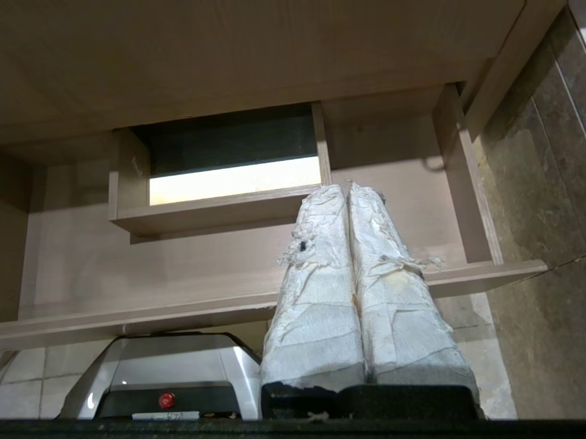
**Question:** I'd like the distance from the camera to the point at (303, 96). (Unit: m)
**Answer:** 0.690

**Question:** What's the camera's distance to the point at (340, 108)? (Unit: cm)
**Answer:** 79.4

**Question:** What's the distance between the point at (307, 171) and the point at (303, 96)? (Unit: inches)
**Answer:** 9.3

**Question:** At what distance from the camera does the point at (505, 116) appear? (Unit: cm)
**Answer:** 74.5

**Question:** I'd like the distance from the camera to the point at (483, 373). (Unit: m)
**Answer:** 0.903

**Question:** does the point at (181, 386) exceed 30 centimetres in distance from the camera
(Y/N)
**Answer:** Y.

